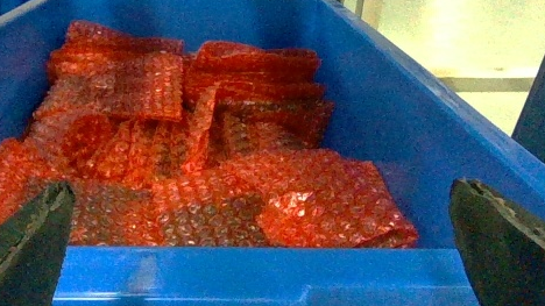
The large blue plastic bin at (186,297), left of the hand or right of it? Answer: I'd say left.
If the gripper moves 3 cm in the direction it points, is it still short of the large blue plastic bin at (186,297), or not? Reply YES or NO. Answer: NO
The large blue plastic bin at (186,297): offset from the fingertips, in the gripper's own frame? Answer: Shift 1.8 cm left, 5.4 cm down and 1.6 cm forward.
